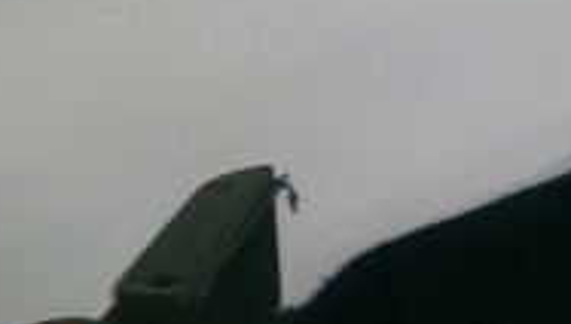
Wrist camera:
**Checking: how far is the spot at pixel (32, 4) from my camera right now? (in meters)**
0.264 m

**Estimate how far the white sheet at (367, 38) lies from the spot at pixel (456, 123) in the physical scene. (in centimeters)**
5.1 cm

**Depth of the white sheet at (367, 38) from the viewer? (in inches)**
9.9 in

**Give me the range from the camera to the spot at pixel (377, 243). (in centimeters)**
19.7 cm

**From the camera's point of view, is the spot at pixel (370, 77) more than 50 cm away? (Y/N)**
N

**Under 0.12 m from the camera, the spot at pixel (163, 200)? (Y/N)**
N

